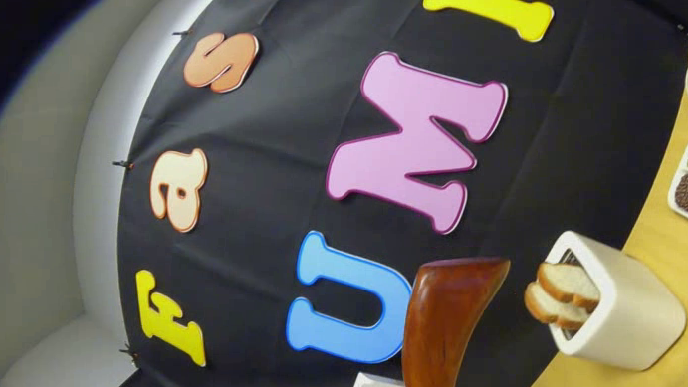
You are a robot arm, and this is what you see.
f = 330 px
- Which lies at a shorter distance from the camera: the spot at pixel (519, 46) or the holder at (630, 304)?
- Closer: the holder at (630, 304)
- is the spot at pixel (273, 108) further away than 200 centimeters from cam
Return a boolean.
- false
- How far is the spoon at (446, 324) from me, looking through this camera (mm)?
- About 87 millimeters from the camera.
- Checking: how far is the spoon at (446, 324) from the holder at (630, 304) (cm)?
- My estimate is 32.8 centimeters.
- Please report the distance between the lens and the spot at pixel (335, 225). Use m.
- Looks like 0.690 meters.
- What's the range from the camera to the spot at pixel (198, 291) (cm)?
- Roughly 82.7 centimeters from the viewpoint.
